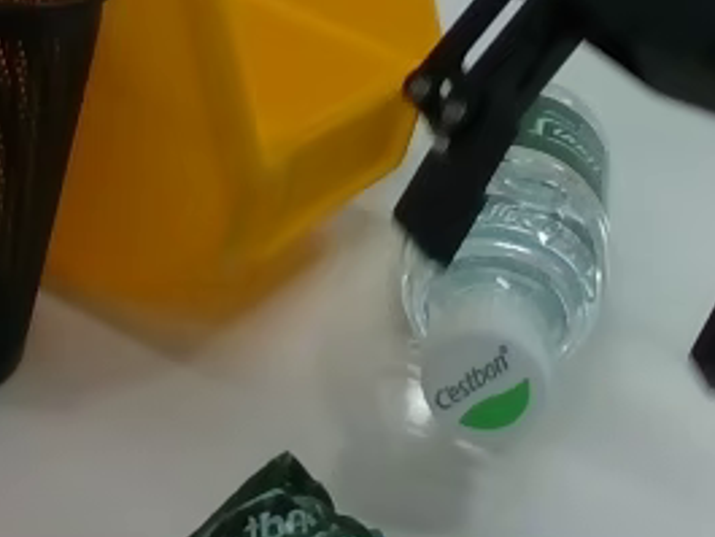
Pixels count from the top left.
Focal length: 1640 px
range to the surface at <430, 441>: 44.0cm
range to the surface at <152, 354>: 43.8cm
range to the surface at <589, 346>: 52.0cm
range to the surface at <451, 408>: 41.4cm
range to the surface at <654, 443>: 47.6cm
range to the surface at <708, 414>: 50.2cm
